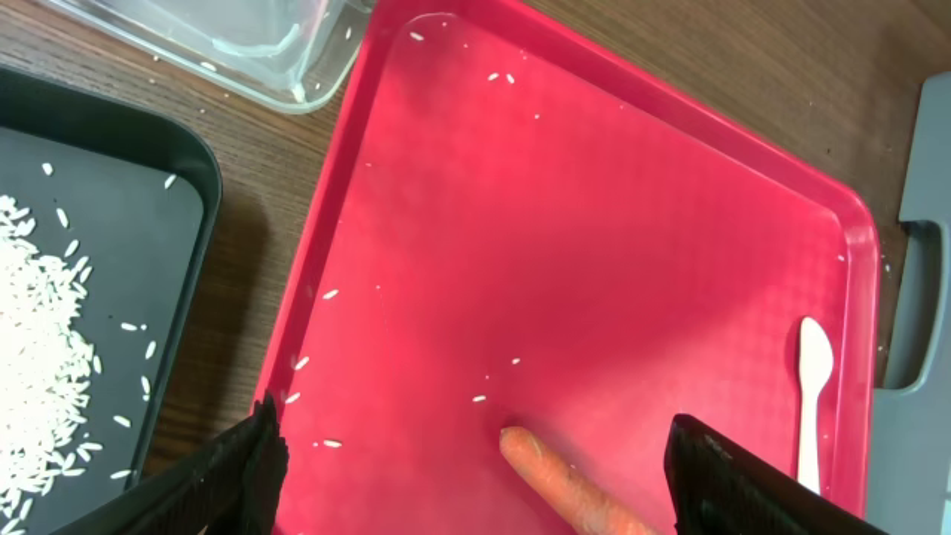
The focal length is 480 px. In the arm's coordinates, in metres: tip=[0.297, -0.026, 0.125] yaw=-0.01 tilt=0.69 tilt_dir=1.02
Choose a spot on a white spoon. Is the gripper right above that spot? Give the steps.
White spoon: pixel (818, 358)
Spot straight below the gripper: (356, 374)
Gap right in the image ~ 0.327 m
Gap up in the image ~ 0.002 m
Image right, in the arm's axes = (cos(yaw), sin(yaw)) = (cos(-0.01), sin(-0.01)) = (1.000, -0.010)
Image up, in the arm's axes = (-sin(yaw), cos(yaw)) = (0.010, 1.000)
Move = gap right * image right + gap up * image up = 0.327 * (1.000, -0.010) + 0.002 * (0.010, 1.000) = (0.327, -0.001) m
Goal = tip + move = (0.297, -0.026) + (0.327, -0.001) = (0.624, -0.027) m
Length of the move = sqrt(0.327**2 + (-0.001)**2) = 0.327 m
Lined up (within 0.02 m)? 0.327 >= 0.02, so no
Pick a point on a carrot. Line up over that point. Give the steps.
Carrot: pixel (589, 510)
Spot straight below the gripper: (356, 374)
Gap right in the image ~ 0.115 m
Gap up in the image ~ -0.069 m
Image right, in the arm's axes = (cos(yaw), sin(yaw)) = (cos(-0.01), sin(-0.01)) = (1.000, -0.010)
Image up, in the arm's axes = (-sin(yaw), cos(yaw)) = (0.010, 1.000)
Move = gap right * image right + gap up * image up = 0.115 * (1.000, -0.010) + (-0.069) * (0.010, 1.000) = (0.114, -0.070) m
Goal = tip + move = (0.297, -0.026) + (0.114, -0.070) = (0.411, -0.096) m
Length of the move = sqrt(0.114**2 + (-0.070)**2) = 0.134 m
Lined up before the move (within 0.02 m)? 0.134 >= 0.02, so no
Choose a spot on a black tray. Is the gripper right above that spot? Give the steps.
Black tray: pixel (113, 147)
Spot straight below the gripper: (356, 374)
Gap right in the image ~ -0.098 m
Gap up in the image ~ 0.088 m
Image right, in the arm's axes = (cos(yaw), sin(yaw)) = (cos(-0.01), sin(-0.01)) = (1.000, -0.010)
Image up, in the arm's axes = (-sin(yaw), cos(yaw)) = (0.010, 1.000)
Move = gap right * image right + gap up * image up = -0.098 * (1.000, -0.010) + 0.088 * (0.010, 1.000) = (-0.097, 0.089) m
Goal = tip + move = (0.297, -0.026) + (-0.097, 0.089) = (0.200, 0.063) m
Length of the move = sqrt((-0.097)**2 + 0.089**2) = 0.132 m
Lined up (within 0.02 m)? 0.132 >= 0.02, so no
